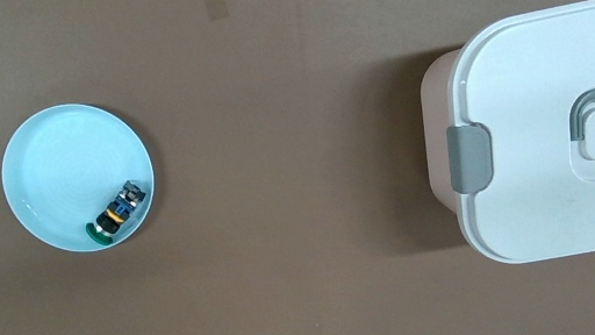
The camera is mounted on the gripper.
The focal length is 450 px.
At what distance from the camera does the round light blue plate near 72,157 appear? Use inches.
Around 22.2 inches.
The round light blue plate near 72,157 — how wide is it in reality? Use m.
That'd be about 0.187 meters.
